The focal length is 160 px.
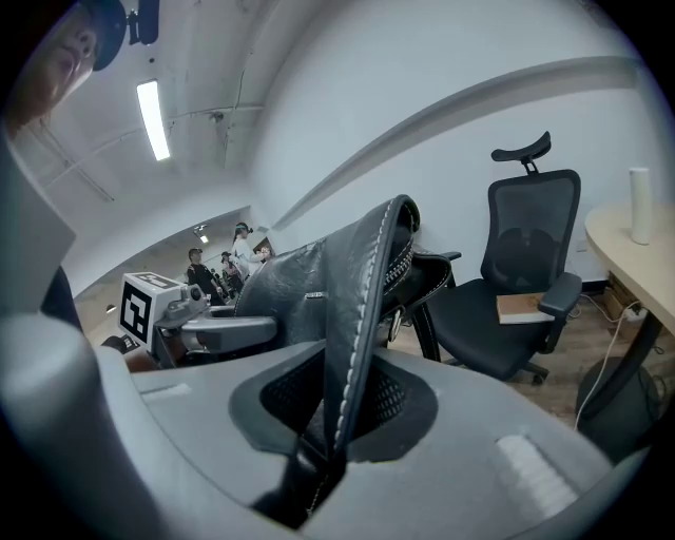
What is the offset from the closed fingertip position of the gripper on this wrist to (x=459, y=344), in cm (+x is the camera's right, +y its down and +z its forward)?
(42.1, 20.8, 33.3)

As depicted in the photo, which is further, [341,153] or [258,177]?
[258,177]

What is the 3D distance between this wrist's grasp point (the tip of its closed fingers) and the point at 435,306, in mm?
715

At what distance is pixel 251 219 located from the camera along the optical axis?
124.33 inches

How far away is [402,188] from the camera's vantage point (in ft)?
3.763

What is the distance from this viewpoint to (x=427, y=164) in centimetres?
92.9

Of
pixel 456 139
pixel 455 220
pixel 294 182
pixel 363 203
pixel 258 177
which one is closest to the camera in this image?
pixel 456 139

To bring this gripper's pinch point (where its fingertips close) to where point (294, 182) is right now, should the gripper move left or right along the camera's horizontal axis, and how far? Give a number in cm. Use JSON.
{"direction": "left", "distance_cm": 54.1}

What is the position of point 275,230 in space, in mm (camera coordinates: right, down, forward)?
(-1279, -772, 3058)

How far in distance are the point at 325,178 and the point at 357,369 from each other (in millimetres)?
1719

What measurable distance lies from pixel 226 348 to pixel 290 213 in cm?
250.3

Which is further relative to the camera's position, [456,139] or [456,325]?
[456,139]

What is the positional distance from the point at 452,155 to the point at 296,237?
2374 millimetres

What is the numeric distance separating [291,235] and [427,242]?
2218 millimetres

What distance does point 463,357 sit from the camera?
1.341 ft

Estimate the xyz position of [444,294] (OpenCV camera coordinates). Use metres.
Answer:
(0.531, 0.133, 0.710)

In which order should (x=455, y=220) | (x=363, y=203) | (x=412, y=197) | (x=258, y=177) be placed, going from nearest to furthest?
(x=455, y=220) < (x=412, y=197) < (x=363, y=203) < (x=258, y=177)

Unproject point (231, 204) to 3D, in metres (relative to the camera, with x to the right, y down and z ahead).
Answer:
(-1.982, -1.190, 2.499)

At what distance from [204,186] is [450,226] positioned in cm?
360.3

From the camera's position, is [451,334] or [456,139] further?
[456,139]

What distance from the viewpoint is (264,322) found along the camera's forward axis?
0.496ft

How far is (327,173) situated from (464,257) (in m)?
1.423

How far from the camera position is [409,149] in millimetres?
952

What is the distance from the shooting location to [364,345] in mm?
78

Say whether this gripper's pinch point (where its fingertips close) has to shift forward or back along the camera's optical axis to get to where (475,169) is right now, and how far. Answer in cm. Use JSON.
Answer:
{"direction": "forward", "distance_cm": 62.6}

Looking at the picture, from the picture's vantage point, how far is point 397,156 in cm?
104.3

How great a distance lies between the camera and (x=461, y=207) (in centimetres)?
91.0
